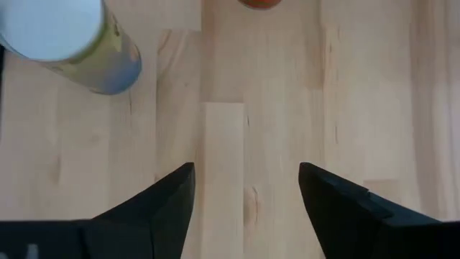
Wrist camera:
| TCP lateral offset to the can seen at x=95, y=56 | 10.5 centimeters to the left. |
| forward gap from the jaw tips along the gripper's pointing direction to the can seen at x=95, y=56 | 7.5 centimeters. |
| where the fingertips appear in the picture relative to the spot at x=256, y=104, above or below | Below. |
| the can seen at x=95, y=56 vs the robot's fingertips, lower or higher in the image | Higher. |
